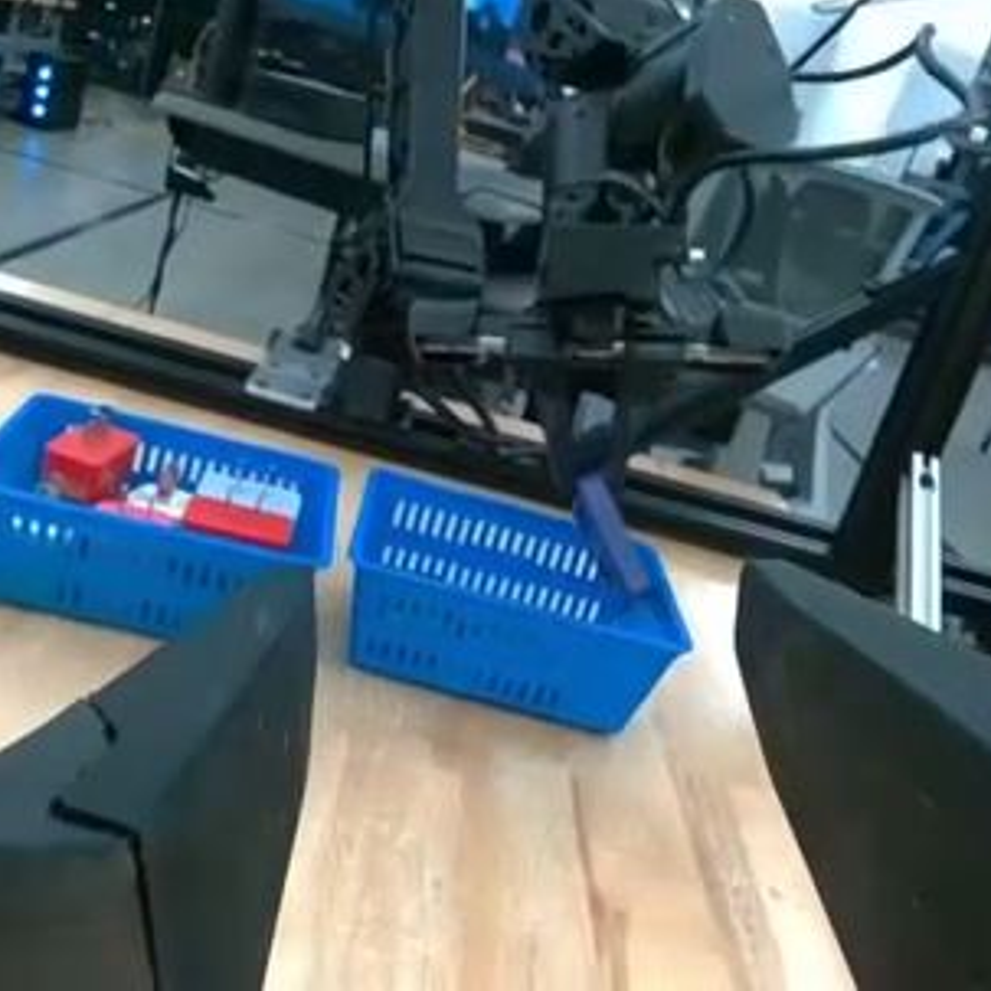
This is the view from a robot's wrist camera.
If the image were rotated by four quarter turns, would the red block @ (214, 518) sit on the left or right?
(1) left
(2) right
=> (1) left
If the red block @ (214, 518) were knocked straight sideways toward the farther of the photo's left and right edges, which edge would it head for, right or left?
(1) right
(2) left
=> (1) right
